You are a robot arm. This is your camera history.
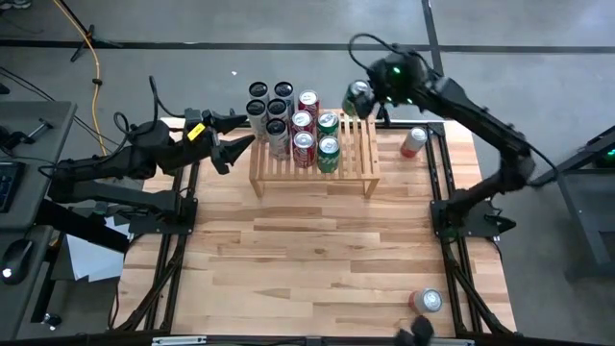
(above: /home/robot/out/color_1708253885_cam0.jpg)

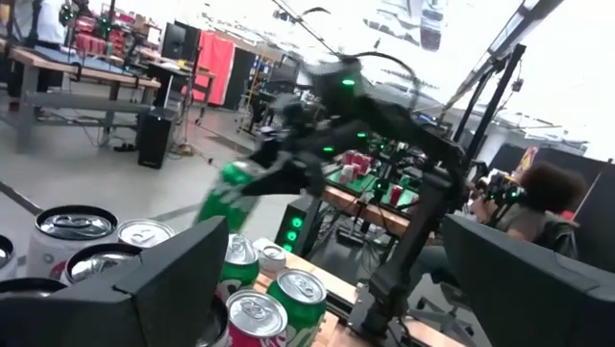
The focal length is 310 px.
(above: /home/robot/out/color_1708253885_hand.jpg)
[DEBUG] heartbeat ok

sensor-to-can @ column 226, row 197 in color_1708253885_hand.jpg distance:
0.39m
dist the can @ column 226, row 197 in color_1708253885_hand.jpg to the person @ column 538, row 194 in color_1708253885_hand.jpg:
1.79m
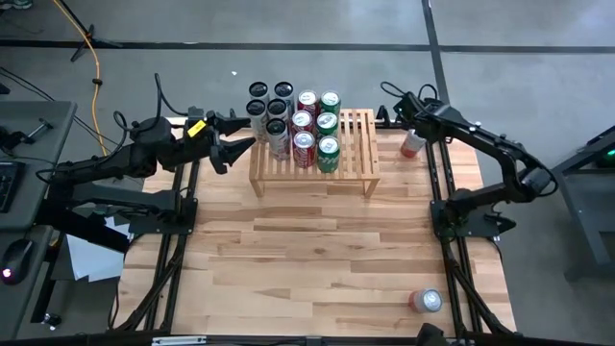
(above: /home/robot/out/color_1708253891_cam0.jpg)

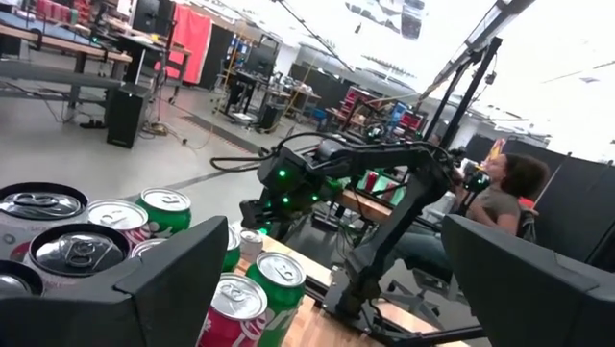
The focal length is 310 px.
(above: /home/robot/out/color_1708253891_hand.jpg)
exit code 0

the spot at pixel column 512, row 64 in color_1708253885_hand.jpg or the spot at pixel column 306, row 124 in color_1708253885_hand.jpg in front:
The spot at pixel column 306, row 124 in color_1708253885_hand.jpg
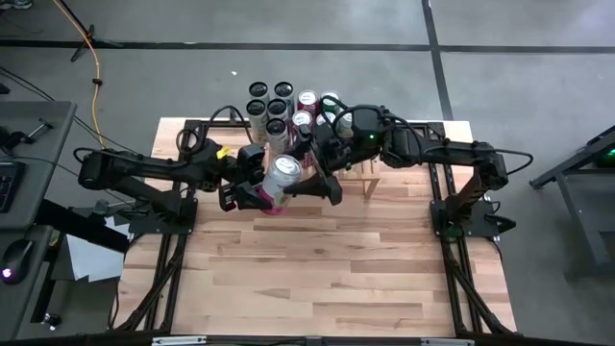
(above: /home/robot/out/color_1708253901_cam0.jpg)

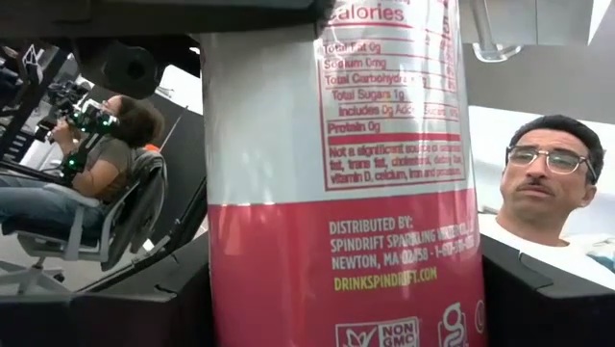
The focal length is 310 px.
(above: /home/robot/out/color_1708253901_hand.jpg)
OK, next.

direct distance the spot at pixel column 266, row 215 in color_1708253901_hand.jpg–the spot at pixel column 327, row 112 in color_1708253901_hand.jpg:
0.02m
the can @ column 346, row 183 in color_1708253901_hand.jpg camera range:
0.06m
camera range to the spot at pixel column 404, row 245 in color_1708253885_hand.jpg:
0.69m
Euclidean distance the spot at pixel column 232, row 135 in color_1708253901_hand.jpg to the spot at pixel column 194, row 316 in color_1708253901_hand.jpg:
0.04m
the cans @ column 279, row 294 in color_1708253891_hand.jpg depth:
0.30m
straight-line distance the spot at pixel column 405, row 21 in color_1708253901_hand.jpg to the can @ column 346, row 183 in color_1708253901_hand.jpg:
0.04m
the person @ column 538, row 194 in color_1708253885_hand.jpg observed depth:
1.62m
